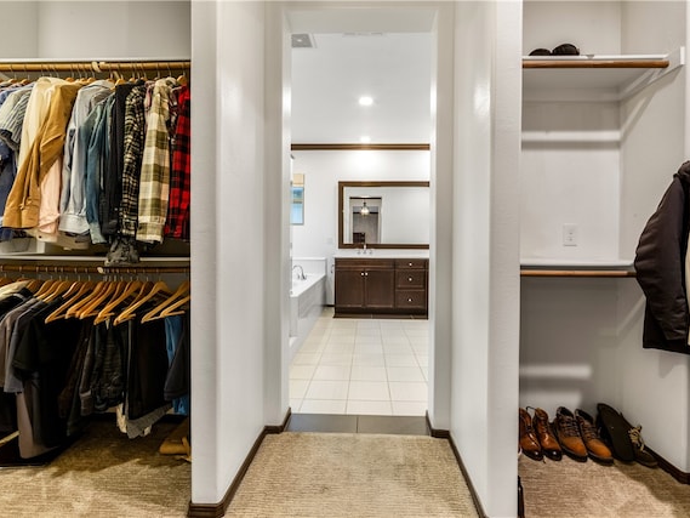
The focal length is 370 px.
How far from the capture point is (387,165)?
588cm

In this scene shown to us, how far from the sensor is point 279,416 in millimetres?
2100

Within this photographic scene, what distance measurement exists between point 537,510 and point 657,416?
0.81 meters

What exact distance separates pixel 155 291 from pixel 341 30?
1.80 meters

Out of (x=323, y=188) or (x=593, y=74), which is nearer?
(x=593, y=74)

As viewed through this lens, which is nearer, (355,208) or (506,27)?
(506,27)

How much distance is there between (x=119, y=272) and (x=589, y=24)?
2857 mm

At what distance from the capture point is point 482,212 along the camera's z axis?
143 centimetres

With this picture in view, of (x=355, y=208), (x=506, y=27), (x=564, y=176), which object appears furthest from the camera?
(x=355, y=208)

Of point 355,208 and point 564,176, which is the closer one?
point 564,176

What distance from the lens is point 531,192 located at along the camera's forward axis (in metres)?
1.94

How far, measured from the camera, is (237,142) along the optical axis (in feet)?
5.27

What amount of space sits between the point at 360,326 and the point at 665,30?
12.8ft

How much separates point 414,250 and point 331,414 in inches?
153

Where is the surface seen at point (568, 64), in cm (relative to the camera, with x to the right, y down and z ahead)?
(103, -89, 164)

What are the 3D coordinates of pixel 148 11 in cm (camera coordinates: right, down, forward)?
(-112, -141, 214)

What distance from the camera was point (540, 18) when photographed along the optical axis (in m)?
1.93

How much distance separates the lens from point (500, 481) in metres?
1.31

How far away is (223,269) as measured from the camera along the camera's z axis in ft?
4.78

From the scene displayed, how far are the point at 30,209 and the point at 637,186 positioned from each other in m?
2.85

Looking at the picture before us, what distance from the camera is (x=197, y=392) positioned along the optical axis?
1420mm

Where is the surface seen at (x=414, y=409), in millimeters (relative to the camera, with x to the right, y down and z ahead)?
(455, 981, 2364)

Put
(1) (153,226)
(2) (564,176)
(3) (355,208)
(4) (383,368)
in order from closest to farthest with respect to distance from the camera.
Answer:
(1) (153,226)
(2) (564,176)
(4) (383,368)
(3) (355,208)
